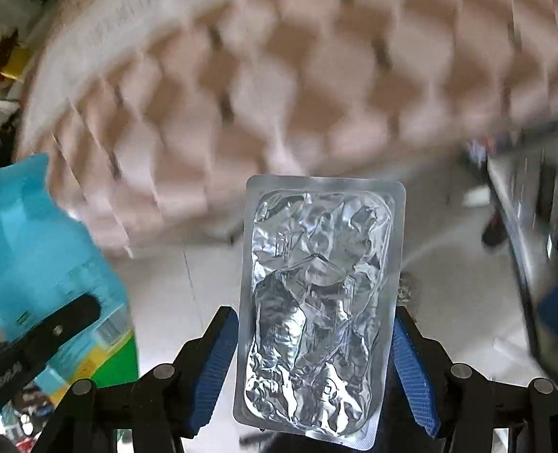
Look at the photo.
Depth of the surface at column 333, row 69 from the viewer?
A: 0.286 m B: 0.186 m C: 0.439 m
Answer:
B
Depth of the surface at column 511, row 41 from the viewer?
A: 0.067 m B: 0.144 m
Answer:
B
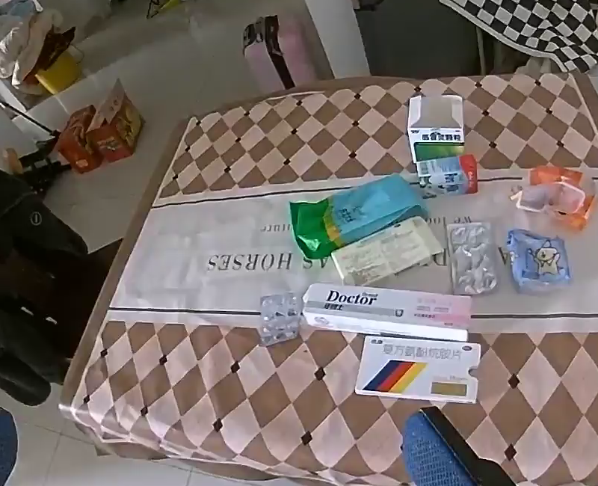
Depth of the surface at column 447, row 474 from the viewer?
A: 0.046 m B: 0.097 m
Answer:
B
Depth of the surface at column 213, row 441 from the viewer?
A: 0.540 m B: 0.381 m
Answer:
A
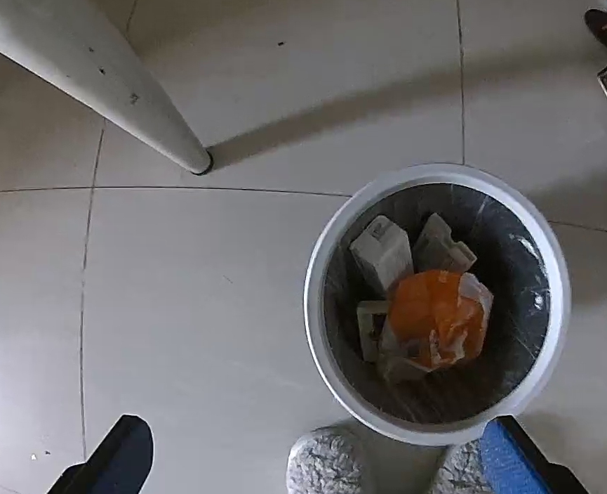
Depth of the surface at column 348, row 58 from the viewer?
A: 0.462 m B: 0.656 m C: 1.326 m D: 0.933 m
Answer:
B
Depth of the surface at column 334, row 60 from the viewer?
A: 0.369 m B: 0.657 m C: 0.208 m
Answer:
B
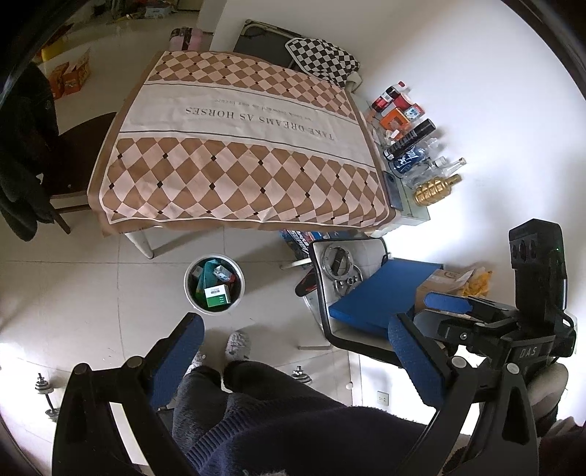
Depth of the surface at column 253, row 132 from the viewer?
A: 0.254 m B: 0.118 m C: 1.178 m D: 0.547 m
Answer:
D
Depth of the surface at column 140, row 335 from the viewer?
A: 0.846 m B: 1.795 m
Answer:
A
